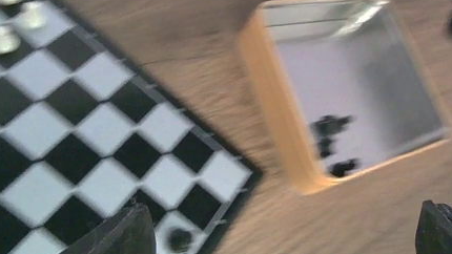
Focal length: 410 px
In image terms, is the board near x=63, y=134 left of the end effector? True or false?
True.
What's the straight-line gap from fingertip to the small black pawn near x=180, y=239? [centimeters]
23.5 cm.
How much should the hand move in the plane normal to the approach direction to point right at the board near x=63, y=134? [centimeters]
Left: 16.3 cm / down: 9.1 cm.
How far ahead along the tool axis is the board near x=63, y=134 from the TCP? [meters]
0.184 m.
